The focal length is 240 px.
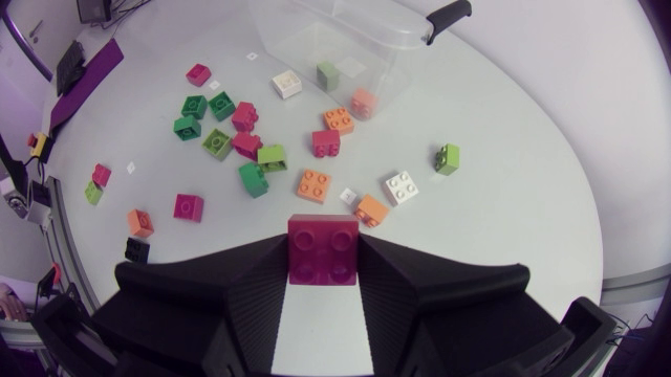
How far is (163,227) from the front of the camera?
0.872ft

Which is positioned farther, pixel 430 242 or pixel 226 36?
pixel 226 36

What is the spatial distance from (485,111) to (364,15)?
0.316 meters

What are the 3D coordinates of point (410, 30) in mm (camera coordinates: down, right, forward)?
(-110, 63, 147)

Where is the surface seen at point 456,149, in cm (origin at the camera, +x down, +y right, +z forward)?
(-3.6, 17.1, 27.8)

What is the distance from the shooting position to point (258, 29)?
1.046ft

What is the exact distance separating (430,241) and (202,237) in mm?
284

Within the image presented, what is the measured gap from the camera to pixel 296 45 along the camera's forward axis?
280mm

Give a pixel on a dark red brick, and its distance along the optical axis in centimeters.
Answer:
(322, 249), 9.6 centimeters

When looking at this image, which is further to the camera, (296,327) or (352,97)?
(352,97)

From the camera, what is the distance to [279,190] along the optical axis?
288 mm

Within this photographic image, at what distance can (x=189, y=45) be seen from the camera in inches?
15.33

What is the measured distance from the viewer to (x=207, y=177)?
0.954 ft

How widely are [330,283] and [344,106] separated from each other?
269 mm

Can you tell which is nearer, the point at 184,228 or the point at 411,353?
the point at 411,353

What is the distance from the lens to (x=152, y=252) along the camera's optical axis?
0.253 meters

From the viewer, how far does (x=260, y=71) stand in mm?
354
